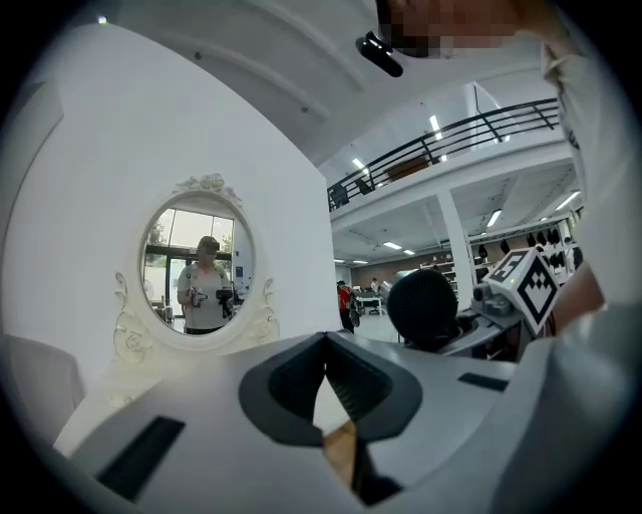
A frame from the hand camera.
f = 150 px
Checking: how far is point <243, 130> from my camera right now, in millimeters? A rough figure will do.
656mm
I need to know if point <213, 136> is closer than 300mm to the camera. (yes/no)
no
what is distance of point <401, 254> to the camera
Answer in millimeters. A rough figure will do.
5360mm
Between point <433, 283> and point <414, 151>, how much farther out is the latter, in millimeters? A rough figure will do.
2046mm
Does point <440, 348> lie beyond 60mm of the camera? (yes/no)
yes
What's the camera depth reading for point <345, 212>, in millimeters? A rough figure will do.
2948mm
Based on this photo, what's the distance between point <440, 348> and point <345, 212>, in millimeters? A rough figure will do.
3014mm
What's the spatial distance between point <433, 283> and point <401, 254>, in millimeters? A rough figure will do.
6005mm
